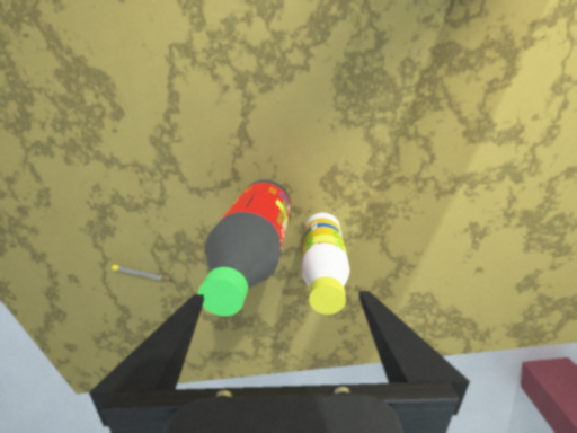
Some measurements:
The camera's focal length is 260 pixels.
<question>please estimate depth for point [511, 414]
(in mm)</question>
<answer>1440</answer>
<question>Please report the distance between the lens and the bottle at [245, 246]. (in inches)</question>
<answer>7.8</answer>
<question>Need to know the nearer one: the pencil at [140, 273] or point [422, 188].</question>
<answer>point [422, 188]</answer>
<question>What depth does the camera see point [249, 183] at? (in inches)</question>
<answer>13.0</answer>
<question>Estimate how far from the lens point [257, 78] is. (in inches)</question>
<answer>11.2</answer>
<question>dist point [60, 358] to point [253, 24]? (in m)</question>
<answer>0.647</answer>
